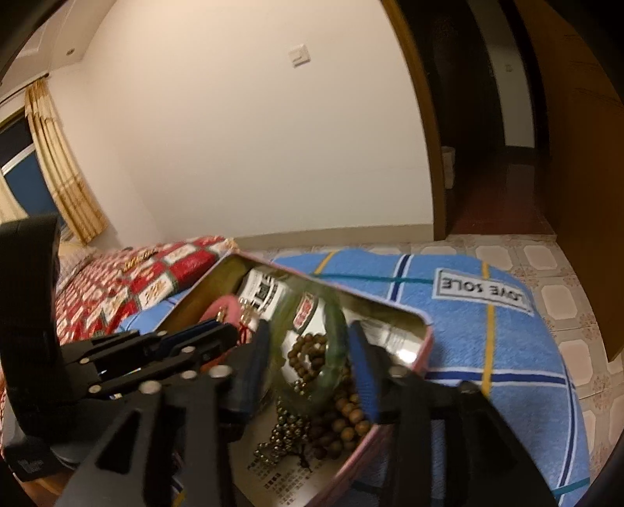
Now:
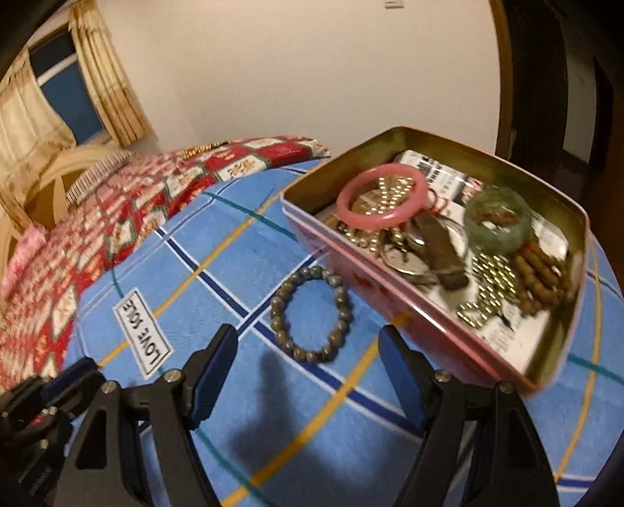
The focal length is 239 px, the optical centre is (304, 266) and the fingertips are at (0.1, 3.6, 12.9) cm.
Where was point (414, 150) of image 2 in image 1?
[256, 269]
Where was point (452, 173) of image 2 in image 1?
[287, 290]
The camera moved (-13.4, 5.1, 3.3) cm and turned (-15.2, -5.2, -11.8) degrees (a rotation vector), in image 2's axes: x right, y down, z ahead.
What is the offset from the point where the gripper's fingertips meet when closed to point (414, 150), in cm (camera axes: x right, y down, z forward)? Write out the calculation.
In image 1: (256, 269)
Lens distortion: too large to triangulate
Depth ≈ 20.5 cm
Right of the camera ≈ 11.3 cm
Down from the camera ≈ -11.8 cm
From the fingertips = (right, down, depth) - fingertips = (11.3, -11.8, 20.5) - (0.1, 3.6, 12.9) = (11.2, -15.4, 7.6) cm
Between the fingers? no
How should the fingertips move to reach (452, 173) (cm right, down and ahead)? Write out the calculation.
In image 1: (287, 290)
Lens distortion: too large to triangulate
Depth ≈ 18.2 cm
Right of the camera ≈ 14.0 cm
Down from the camera ≈ -8.7 cm
From the fingertips = (right, down, depth) - fingertips = (14.0, -8.7, 18.2) - (0.1, 3.6, 12.9) = (13.9, -12.3, 5.3) cm
Between the fingers? no
